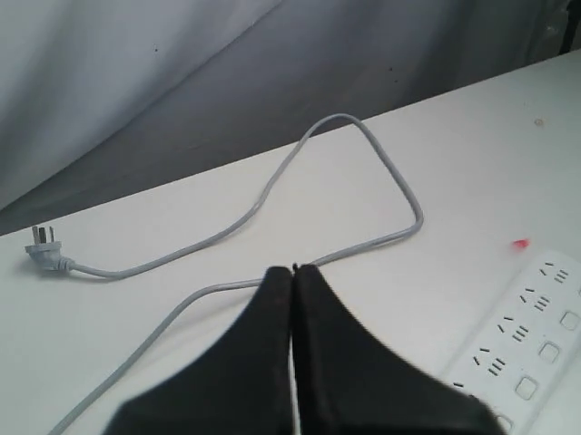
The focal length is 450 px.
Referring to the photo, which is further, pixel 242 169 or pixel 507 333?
pixel 242 169

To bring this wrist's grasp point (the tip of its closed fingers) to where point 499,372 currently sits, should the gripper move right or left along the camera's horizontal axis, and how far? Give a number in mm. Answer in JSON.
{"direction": "right", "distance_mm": 176}

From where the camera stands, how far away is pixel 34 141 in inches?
30.36

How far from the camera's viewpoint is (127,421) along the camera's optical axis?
0.052 metres

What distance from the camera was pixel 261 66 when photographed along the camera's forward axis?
0.905 m

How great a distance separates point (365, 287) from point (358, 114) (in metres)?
0.719

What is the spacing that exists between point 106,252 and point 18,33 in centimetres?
38.3

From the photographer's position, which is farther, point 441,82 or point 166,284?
point 441,82

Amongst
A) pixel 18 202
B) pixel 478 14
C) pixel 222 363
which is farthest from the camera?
pixel 478 14

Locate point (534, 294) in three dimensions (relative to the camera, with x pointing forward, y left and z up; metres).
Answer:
(0.437, -0.238, -0.094)

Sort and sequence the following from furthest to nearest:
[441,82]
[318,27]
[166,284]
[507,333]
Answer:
1. [441,82]
2. [318,27]
3. [166,284]
4. [507,333]

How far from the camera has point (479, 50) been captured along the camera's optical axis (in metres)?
1.177

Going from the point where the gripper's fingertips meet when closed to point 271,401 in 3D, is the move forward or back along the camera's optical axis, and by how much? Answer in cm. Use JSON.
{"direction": "back", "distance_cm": 6.3}

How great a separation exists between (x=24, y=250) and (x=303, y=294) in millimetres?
556

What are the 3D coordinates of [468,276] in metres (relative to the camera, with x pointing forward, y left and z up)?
(0.483, -0.194, -0.085)

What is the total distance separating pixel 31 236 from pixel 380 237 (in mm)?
433

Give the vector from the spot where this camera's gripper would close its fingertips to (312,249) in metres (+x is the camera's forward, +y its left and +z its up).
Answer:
(0.405, -0.027, -0.030)

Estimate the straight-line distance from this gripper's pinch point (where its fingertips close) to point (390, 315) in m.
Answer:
0.358

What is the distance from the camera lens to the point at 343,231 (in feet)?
1.782

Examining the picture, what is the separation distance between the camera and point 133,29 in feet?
2.449

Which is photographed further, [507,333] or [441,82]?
[441,82]

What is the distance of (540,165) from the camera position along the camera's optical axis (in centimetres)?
61.6

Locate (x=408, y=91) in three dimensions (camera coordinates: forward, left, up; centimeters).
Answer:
(116.0, -31.1, 27.4)

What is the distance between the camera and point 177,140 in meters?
0.907

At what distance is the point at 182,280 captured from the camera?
1.641 feet

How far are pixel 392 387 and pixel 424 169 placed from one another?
1.947 ft

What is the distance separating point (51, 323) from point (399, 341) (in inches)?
13.97
